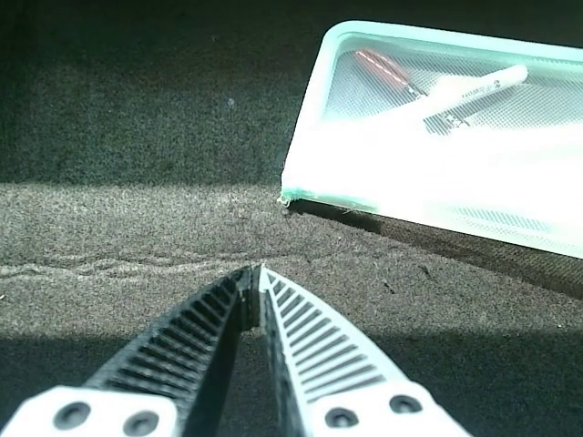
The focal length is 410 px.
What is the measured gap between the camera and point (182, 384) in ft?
0.28

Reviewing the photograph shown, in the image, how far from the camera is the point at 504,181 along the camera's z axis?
27.5 centimetres

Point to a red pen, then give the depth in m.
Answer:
[388,71], 0.292 m

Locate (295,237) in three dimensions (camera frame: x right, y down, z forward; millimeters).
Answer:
(2, 12, 260)

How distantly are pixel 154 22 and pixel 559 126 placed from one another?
11.51 inches

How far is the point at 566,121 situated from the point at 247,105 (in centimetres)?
22.2

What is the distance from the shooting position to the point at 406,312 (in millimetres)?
261

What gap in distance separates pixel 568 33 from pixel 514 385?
10.40 inches

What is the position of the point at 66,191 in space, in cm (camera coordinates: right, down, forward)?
(-13.8, -1.6, 25.4)

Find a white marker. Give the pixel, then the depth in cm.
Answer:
[475, 90], 29.0 cm

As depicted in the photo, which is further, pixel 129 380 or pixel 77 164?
pixel 77 164

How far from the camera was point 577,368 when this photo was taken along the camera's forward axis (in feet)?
0.86

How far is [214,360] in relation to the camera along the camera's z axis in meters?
0.10

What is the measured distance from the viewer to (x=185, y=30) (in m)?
0.29

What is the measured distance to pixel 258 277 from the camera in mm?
132

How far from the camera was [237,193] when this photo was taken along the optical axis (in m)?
0.26

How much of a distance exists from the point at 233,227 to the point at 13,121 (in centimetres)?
15.6

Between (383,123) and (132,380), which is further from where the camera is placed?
(383,123)
